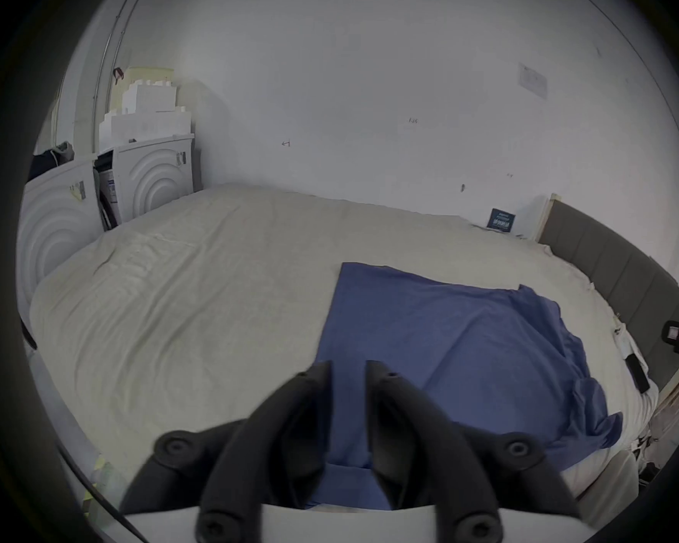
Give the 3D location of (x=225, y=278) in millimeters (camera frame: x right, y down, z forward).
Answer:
(-237, 15, 413)

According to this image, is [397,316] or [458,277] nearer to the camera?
[397,316]

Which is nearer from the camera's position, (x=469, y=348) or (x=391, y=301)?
(x=469, y=348)

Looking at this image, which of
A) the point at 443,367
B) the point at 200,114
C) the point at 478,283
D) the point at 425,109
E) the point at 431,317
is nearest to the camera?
the point at 443,367

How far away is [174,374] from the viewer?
0.23m

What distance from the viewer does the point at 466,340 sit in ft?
1.11

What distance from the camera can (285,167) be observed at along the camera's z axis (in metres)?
1.11

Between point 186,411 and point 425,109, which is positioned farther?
point 425,109

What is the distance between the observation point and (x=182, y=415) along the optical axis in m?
0.18

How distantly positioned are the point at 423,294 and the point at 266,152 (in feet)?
3.72

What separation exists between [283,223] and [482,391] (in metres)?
0.68

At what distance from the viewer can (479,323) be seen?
1.234ft

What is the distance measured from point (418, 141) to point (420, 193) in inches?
11.04

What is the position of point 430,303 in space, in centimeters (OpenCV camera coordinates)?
(18.7, 6.7, 41.8)

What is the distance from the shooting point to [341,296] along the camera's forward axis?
40.9cm

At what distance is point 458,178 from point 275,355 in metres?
1.17

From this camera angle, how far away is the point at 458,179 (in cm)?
97.8

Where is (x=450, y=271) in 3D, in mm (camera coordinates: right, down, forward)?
(298, 0, 537)

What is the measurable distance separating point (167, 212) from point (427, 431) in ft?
3.34

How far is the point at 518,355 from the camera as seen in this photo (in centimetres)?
30.5

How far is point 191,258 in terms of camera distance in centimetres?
45.4

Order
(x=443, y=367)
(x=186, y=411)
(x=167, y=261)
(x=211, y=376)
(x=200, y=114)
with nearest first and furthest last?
(x=186, y=411), (x=211, y=376), (x=443, y=367), (x=167, y=261), (x=200, y=114)

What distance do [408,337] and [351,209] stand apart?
2.250ft
